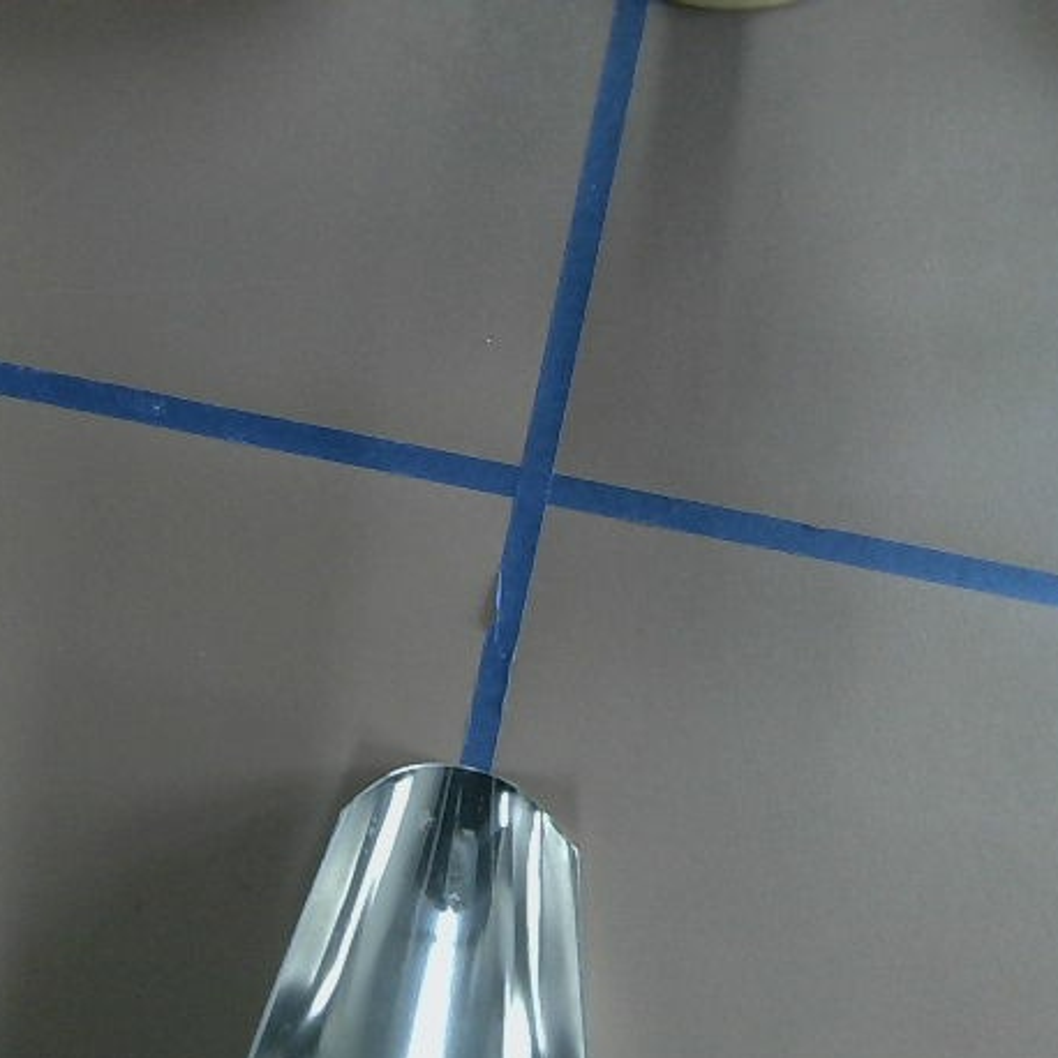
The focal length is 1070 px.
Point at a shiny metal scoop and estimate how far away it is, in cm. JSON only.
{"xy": [430, 975], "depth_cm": 30.6}
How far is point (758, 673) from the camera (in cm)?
33.3
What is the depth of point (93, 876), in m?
0.327
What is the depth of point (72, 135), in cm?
33.0
